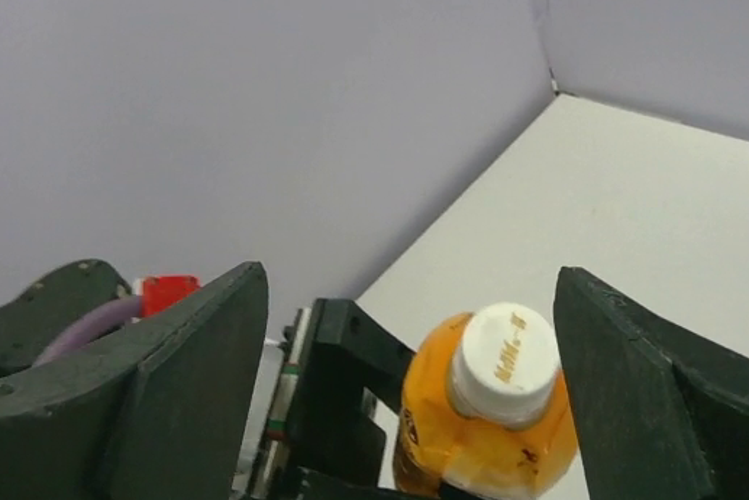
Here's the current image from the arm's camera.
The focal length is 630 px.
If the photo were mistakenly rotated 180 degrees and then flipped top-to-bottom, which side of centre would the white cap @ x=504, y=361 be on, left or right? left
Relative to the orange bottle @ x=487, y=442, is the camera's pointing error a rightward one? no
